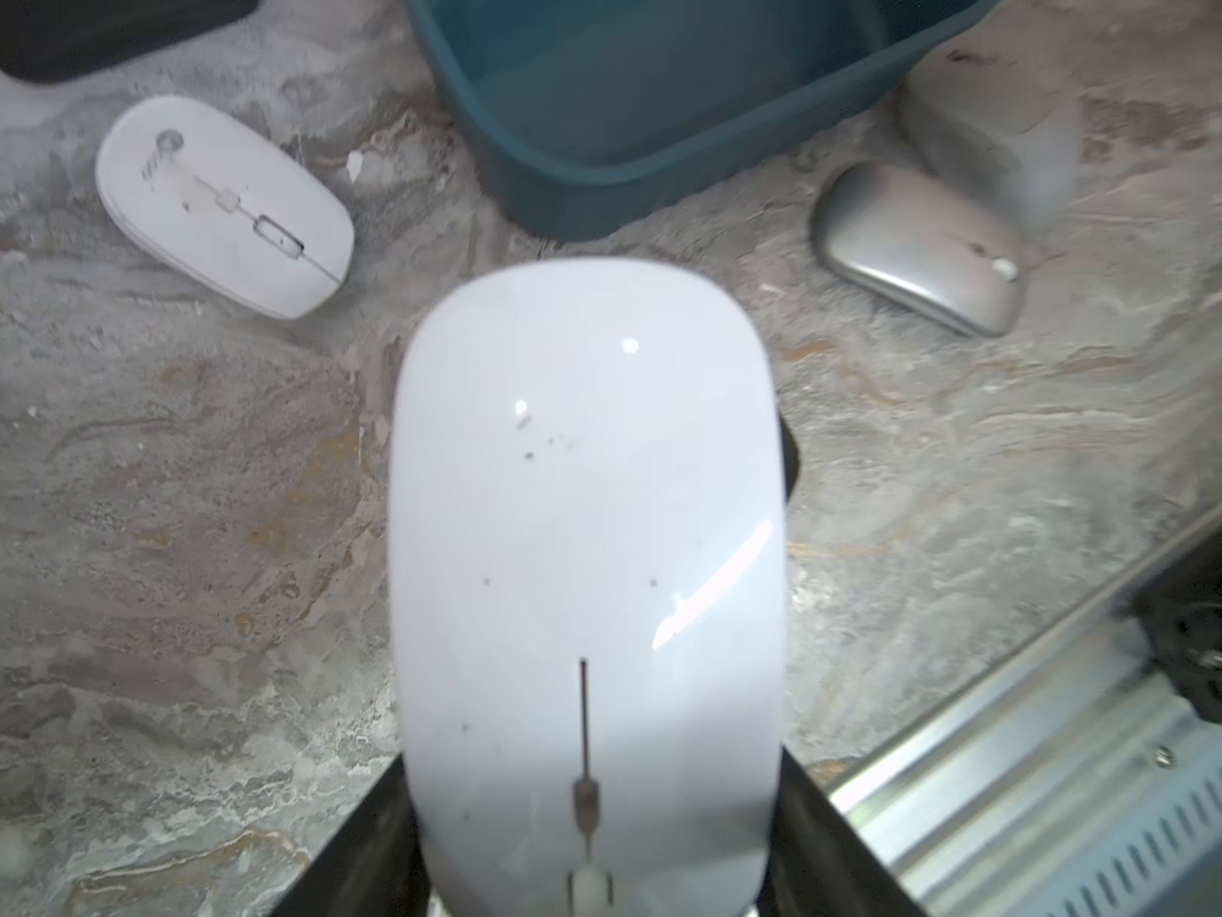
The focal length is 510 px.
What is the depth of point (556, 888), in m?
0.07
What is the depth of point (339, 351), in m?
0.22
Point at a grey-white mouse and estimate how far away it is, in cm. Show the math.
Pixel: (911, 240)
Edge pixels: (820, 196), (1024, 292)
Span in pixels = √((1024 − 820)² + (292 − 196)²) = 225 px
Real span ≈ 11.1 cm
Depth = focal length × real span ÷ span in pixels = 510 × 11.1 ÷ 225 = 25.2 cm
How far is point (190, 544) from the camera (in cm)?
20.6
